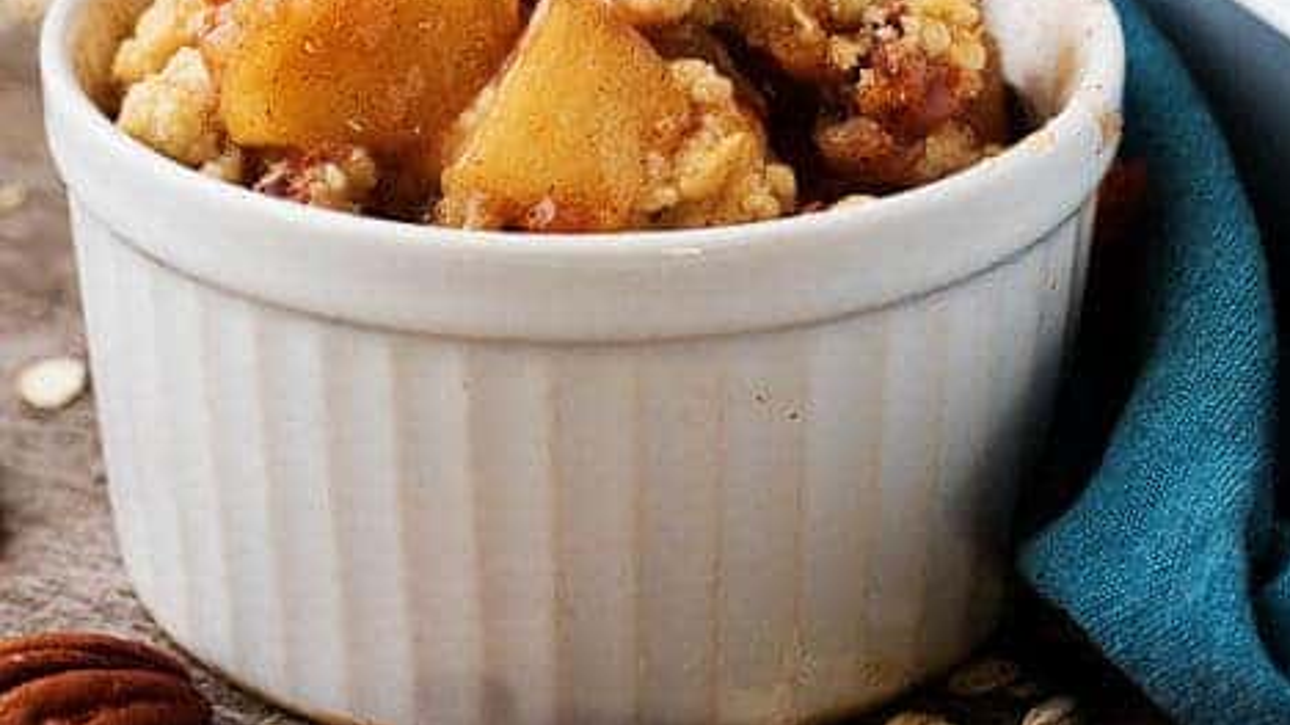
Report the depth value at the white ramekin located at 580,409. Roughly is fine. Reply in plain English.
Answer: The z-distance from the camera to the white ramekin located at 580,409 is 15 inches.
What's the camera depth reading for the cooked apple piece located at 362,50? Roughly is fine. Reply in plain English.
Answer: From the viewpoint of this photo, the cooked apple piece located at 362,50 is 15 inches away.
